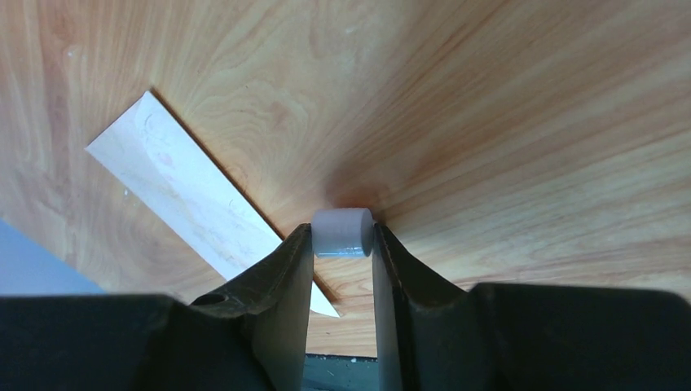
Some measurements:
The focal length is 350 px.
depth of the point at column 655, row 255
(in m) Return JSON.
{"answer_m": 0.100}
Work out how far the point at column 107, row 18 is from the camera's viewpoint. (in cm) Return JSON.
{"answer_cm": 13.3}
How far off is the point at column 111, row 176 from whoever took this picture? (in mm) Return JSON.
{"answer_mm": 244}
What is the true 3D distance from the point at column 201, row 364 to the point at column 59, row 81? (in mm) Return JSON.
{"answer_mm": 209}
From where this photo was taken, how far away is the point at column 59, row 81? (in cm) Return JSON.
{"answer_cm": 18.3}
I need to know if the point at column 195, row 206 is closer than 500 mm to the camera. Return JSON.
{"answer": true}
